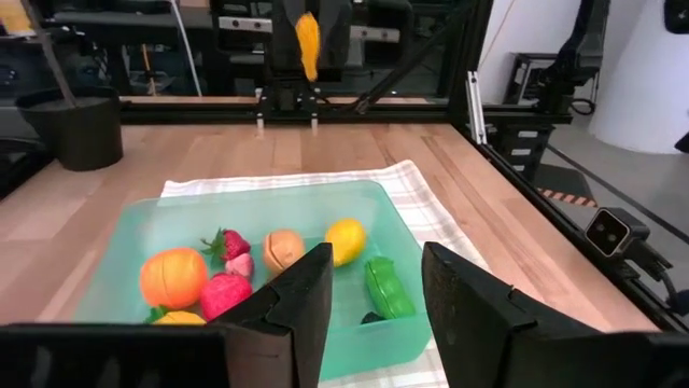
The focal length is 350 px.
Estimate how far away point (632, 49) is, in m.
2.70
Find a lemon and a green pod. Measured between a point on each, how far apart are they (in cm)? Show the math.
Lemon: pixel (345, 239), depth: about 35.6 cm
Green pod: pixel (384, 286), depth: about 31.6 cm
Offset across the image: about 5.2 cm
Depth offset = 35.6 - 31.6 = 4.0 cm
Distance = sqrt(offset across the image^2 + depth offset^2) = sqrt(5.2^2 + 4.0^2) = 6.6 cm
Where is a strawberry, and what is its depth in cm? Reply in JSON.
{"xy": [229, 247], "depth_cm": 35.0}
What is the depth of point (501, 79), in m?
3.48
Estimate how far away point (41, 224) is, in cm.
40.8
